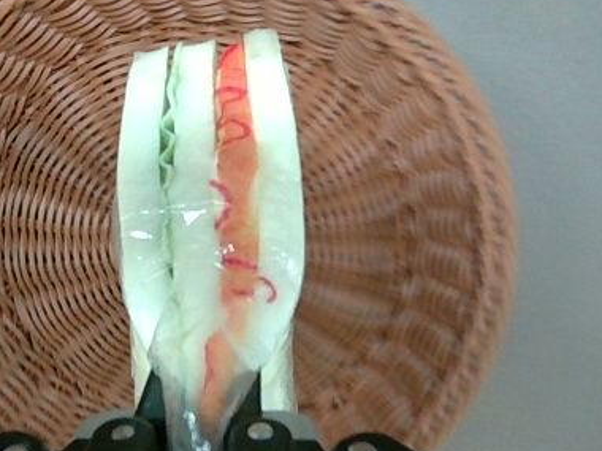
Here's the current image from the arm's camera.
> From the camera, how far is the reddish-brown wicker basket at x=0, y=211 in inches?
12.2in.
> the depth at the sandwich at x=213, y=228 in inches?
6.0in.
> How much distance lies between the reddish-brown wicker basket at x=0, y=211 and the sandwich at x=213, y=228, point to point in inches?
8.1in.
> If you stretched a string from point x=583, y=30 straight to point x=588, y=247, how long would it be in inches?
4.5in.
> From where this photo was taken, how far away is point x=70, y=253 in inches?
12.4in.
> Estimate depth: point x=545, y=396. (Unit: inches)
14.2in.
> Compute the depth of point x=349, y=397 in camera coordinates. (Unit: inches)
12.9in.
